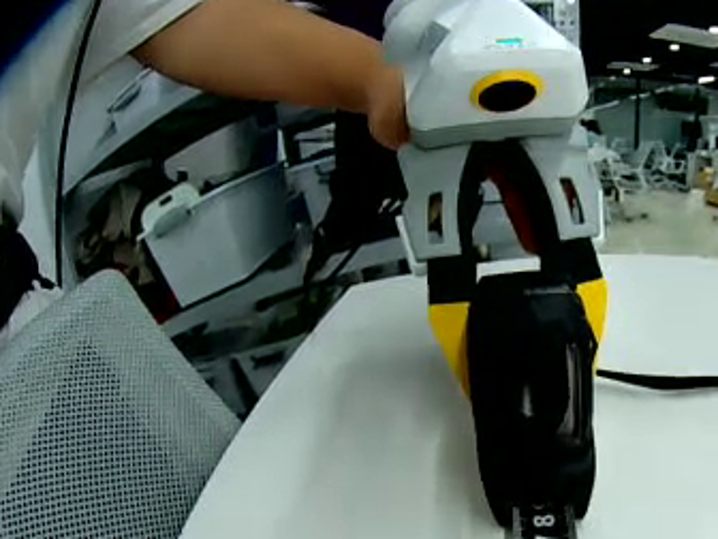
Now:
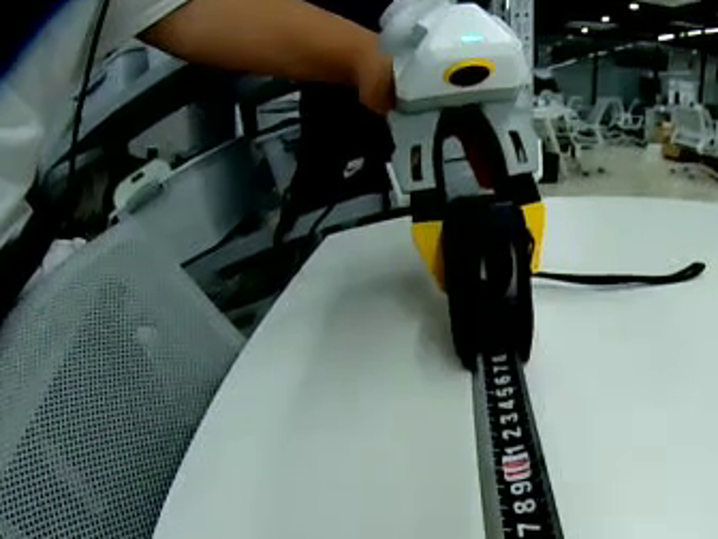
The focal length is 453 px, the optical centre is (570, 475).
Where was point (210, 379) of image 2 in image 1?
[198, 471]
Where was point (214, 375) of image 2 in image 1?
[205, 457]
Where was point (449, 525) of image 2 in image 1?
out of view
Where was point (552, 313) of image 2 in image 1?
[616, 426]
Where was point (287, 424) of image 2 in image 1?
out of view
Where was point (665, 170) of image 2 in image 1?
[708, 216]
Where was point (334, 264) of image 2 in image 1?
[353, 326]
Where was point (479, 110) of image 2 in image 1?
[521, 147]
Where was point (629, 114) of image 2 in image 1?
[671, 158]
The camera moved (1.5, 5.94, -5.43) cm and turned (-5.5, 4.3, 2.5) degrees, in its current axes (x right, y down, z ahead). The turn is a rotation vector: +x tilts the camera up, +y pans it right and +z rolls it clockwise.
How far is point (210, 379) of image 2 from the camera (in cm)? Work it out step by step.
Same point in image 1: (198, 471)
Lens distortion: too large to triangulate
Depth: about 25.2 cm
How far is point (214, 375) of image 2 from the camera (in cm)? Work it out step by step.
Same point in image 1: (205, 457)
Lens distortion: too large to triangulate
Depth: about 25.7 cm
